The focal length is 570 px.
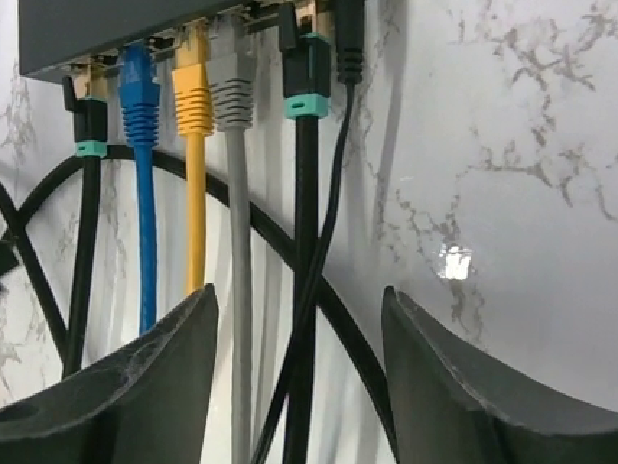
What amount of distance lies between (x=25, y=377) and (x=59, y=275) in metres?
0.06

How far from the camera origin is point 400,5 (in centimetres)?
15.6

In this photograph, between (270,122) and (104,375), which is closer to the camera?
(104,375)

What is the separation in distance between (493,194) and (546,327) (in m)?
0.04

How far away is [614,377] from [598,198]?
0.134ft

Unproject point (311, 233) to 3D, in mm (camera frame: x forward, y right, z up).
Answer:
(156, 1, 0)

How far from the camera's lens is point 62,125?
25.1 centimetres

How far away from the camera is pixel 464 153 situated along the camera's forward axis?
0.481 feet

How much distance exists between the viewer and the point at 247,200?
0.18 m

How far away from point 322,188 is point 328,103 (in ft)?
0.09

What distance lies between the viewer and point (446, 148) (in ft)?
0.49

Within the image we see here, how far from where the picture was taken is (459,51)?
147 mm

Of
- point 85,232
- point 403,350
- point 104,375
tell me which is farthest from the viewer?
point 85,232

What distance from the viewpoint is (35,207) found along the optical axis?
25.8 centimetres

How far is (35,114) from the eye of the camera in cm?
26.3

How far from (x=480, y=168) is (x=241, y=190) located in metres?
0.07

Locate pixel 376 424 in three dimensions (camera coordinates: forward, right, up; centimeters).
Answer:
(16.3, 1.9, -5.5)

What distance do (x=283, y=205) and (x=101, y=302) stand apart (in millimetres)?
103

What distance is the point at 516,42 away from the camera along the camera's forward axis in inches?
5.46

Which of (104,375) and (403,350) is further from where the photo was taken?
(403,350)

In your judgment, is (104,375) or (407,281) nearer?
(104,375)

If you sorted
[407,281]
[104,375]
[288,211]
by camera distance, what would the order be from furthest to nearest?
[288,211], [407,281], [104,375]

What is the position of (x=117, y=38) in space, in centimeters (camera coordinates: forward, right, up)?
(18.7, -6.4, 6.5)
